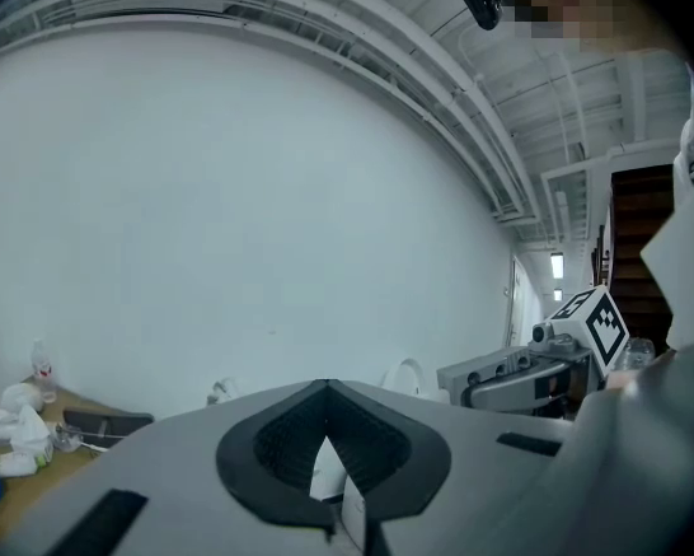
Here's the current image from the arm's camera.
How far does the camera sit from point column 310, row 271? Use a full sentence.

By my estimate, point column 310, row 271 is 0.731m from the camera.

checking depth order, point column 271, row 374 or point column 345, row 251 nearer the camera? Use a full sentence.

The nearer to the camera, of point column 271, row 374 and point column 345, row 251, is point column 271, row 374.

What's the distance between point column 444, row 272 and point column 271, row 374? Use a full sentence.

As the crow flies, point column 444, row 272 to point column 271, row 374 is 1.174m.

